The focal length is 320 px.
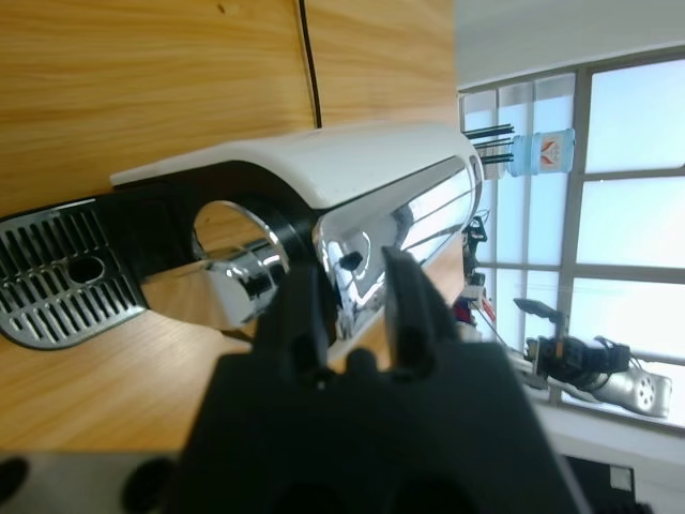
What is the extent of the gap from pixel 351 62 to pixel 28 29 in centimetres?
37.5

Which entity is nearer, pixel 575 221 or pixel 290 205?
pixel 290 205

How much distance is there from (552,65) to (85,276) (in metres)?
2.048

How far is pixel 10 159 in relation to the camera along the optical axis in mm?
185

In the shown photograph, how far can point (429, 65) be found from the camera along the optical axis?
0.690 metres

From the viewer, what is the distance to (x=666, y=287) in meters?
1.768

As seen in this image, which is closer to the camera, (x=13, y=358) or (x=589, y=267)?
(x=13, y=358)

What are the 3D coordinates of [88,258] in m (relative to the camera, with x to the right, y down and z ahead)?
(-0.170, -0.012, 0.205)

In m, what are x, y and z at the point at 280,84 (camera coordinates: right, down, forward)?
(-0.076, -0.215, 0.353)

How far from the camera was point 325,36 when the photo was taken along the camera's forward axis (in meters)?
0.406

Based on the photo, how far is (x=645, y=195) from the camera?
1672mm

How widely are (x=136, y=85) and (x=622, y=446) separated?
9.407 ft

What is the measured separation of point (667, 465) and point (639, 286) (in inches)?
43.63

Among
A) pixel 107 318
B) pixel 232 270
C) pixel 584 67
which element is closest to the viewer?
pixel 232 270

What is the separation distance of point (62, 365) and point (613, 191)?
2317 mm

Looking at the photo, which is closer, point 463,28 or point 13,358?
point 13,358

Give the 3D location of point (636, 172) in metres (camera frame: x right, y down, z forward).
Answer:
(1.522, -0.556, 1.657)

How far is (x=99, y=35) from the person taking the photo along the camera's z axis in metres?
0.215

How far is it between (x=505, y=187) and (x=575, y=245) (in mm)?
546

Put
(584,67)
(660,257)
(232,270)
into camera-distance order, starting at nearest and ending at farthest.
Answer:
(232,270) < (584,67) < (660,257)

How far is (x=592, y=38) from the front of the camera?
140.7 centimetres

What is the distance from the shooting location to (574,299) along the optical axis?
2.045 m

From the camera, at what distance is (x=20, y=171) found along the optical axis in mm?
191
